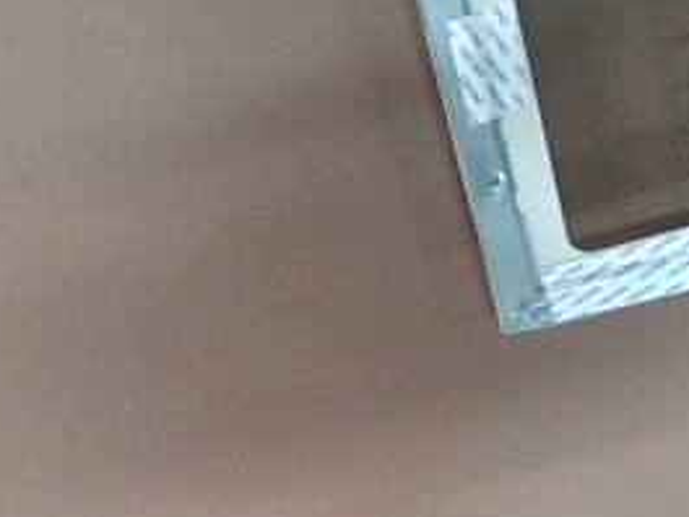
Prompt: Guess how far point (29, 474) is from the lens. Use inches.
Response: 22.9 inches

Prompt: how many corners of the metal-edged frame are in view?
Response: Just one corner of the frame is visible.

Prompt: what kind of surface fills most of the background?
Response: plain brown surface

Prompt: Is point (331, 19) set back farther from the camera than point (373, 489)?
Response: No

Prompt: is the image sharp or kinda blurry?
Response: It's a bit soft and blurry, with little fine detail.

